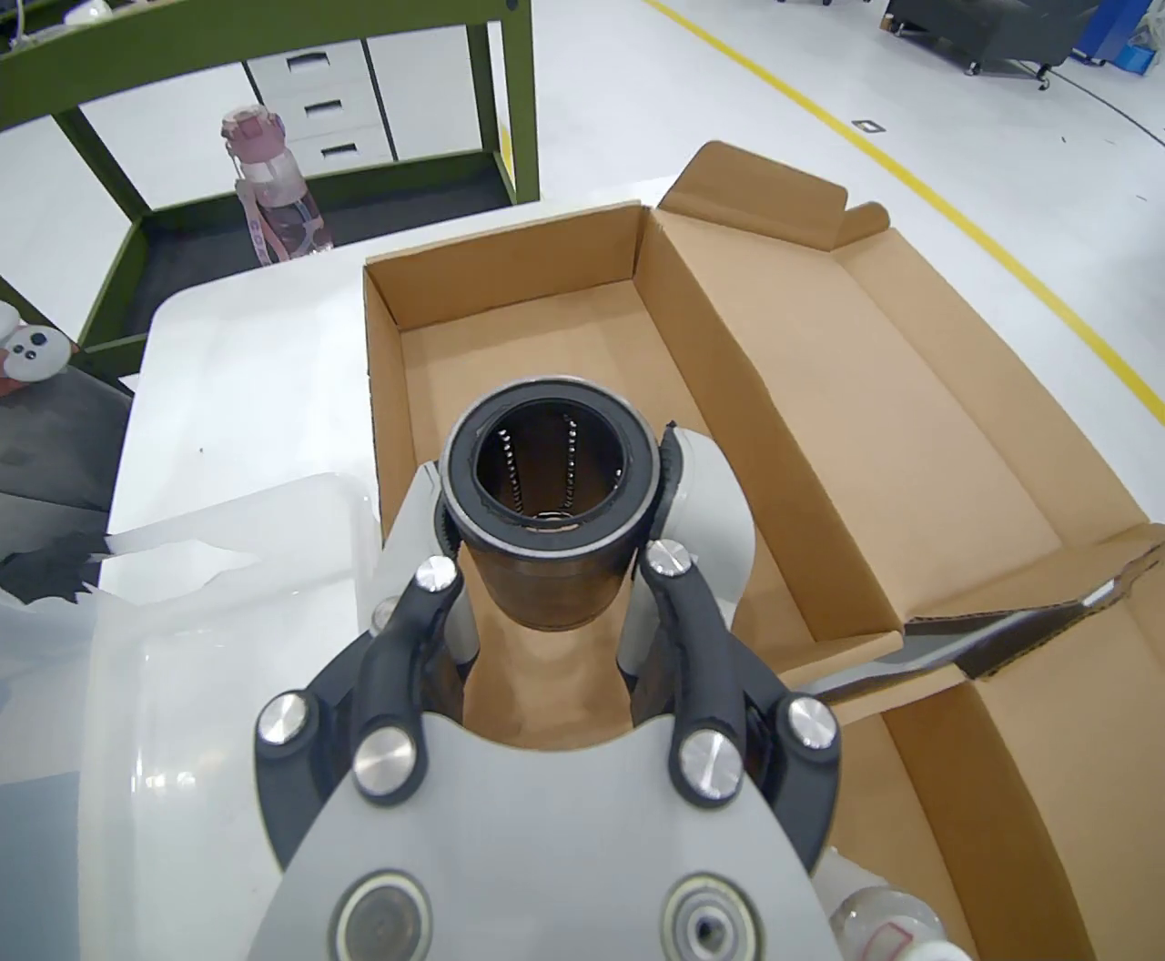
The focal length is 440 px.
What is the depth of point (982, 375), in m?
0.31
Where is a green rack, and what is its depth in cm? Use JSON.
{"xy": [274, 35], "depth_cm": 35.0}
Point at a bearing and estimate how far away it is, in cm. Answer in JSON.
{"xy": [547, 583], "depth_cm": 10.7}
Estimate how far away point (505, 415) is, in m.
0.12
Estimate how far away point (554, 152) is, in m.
1.61
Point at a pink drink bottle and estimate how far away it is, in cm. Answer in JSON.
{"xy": [274, 199], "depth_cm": 61.0}
